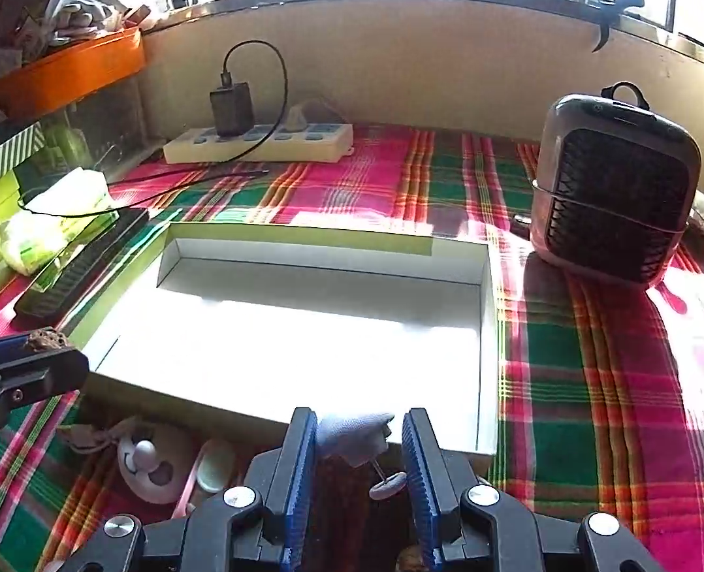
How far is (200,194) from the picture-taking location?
0.410m

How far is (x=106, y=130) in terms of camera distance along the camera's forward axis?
0.507 meters

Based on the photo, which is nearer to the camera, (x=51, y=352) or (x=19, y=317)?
(x=51, y=352)

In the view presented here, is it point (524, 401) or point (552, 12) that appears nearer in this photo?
point (524, 401)

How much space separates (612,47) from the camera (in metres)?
0.378

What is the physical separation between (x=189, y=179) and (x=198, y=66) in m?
0.238

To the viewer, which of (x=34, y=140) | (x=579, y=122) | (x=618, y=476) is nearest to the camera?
(x=618, y=476)

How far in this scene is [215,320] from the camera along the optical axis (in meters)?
0.256

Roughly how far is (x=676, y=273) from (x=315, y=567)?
366 millimetres

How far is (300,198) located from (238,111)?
19.2cm

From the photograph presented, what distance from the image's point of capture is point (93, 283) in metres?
0.305

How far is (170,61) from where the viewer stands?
0.533 meters

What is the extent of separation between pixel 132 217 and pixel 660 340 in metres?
0.474

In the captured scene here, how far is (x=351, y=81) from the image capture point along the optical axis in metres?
0.517

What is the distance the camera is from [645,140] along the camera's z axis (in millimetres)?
192

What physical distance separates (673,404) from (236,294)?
0.991ft

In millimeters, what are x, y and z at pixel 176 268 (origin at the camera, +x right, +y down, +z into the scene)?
(-141, -16, 303)

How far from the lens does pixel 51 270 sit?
12.21 inches

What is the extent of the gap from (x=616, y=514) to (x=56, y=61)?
690 mm

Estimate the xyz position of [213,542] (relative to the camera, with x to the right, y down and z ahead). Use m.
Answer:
(-0.026, 0.047, 0.060)

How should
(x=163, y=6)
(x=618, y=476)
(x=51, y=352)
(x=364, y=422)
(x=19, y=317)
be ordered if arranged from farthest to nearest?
(x=163, y=6) > (x=19, y=317) > (x=618, y=476) > (x=51, y=352) > (x=364, y=422)

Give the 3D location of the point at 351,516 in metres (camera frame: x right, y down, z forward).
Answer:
(-0.001, 0.102, 0.158)

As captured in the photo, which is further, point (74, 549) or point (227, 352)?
point (227, 352)
